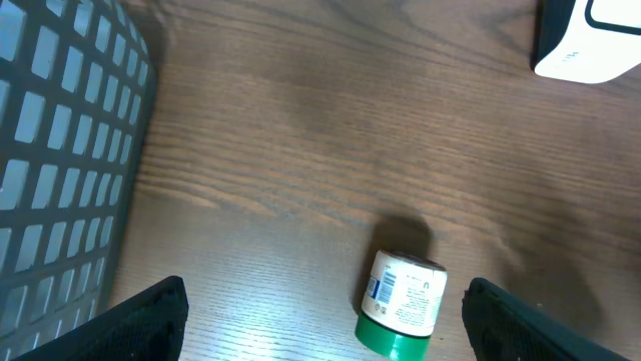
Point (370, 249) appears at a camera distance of 340 mm.
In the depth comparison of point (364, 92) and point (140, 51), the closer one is point (140, 51).
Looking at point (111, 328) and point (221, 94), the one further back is point (221, 94).
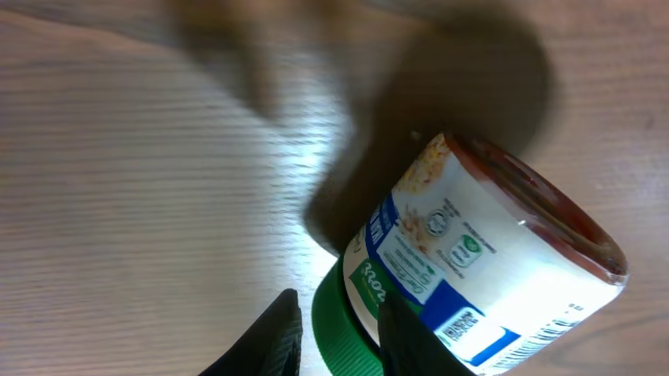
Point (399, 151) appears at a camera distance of 130 mm.
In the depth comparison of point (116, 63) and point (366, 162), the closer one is point (116, 63).
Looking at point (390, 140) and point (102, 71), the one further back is point (390, 140).
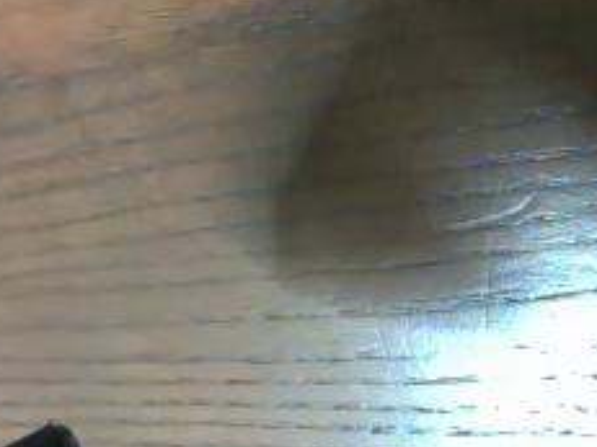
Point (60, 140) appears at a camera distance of 136 mm.
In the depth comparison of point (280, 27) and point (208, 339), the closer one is point (280, 27).
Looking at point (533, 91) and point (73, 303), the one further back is point (73, 303).
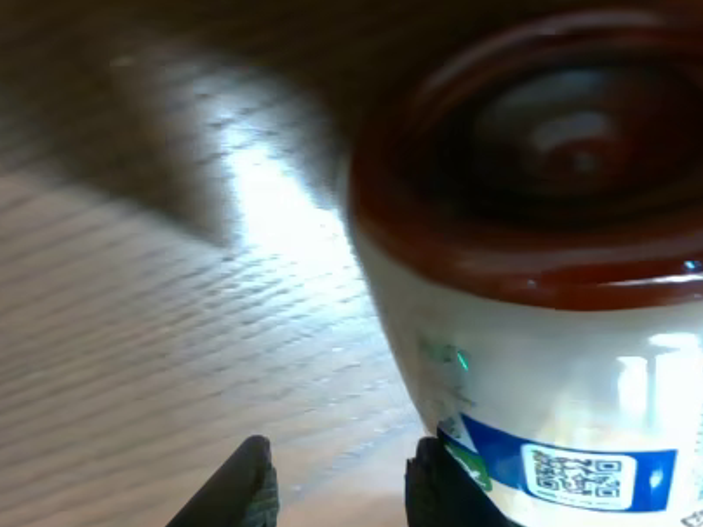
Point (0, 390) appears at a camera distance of 123 mm.
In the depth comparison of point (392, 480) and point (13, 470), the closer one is point (13, 470).
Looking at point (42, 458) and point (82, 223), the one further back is point (42, 458).
